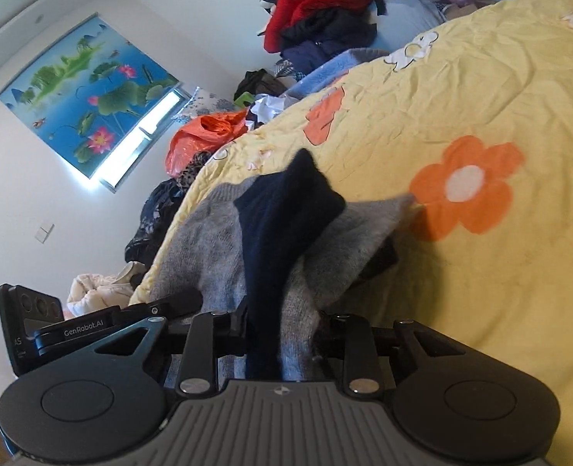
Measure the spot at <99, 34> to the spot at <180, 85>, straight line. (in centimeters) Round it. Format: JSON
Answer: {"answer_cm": 106}
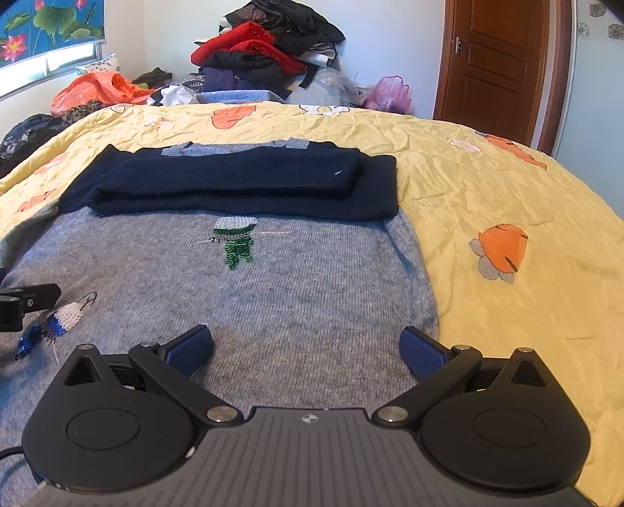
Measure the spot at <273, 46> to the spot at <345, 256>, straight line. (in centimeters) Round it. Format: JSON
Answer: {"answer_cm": 175}
